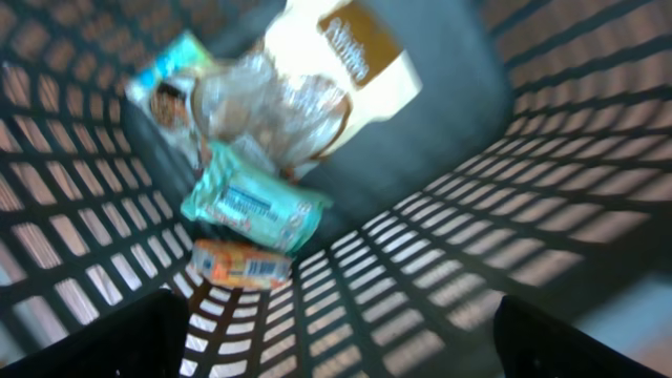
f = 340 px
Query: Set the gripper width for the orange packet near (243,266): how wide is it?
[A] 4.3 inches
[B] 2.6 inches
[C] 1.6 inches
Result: C
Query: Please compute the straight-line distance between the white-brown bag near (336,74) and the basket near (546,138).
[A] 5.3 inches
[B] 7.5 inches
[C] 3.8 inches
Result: B
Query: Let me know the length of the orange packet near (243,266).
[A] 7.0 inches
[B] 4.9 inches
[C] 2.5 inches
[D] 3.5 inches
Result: D
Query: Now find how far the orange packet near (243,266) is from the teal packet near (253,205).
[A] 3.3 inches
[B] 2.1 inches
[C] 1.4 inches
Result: B
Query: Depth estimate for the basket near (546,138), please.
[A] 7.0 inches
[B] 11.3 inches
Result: B
